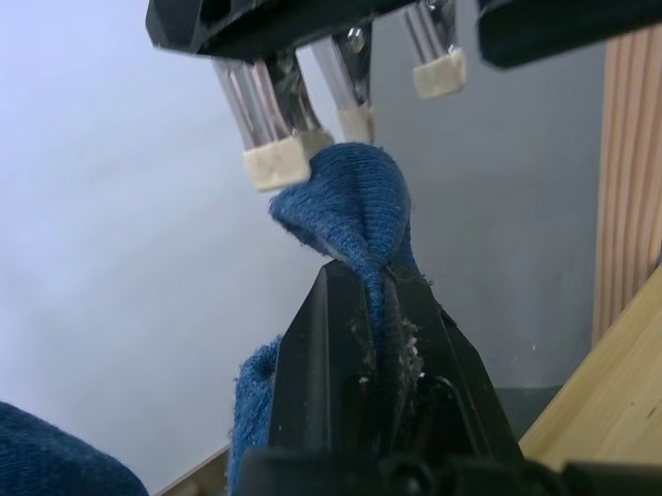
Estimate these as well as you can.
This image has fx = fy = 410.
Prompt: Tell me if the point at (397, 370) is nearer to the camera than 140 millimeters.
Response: yep

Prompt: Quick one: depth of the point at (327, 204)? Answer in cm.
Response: That's 9.2 centimeters.

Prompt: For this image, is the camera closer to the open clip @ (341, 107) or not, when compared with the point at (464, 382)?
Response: nope

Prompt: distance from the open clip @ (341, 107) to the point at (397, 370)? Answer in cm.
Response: Roughly 11.3 centimeters.

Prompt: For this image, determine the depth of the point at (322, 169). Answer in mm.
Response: Around 96 millimeters.

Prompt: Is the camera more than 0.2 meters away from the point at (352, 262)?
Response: nope

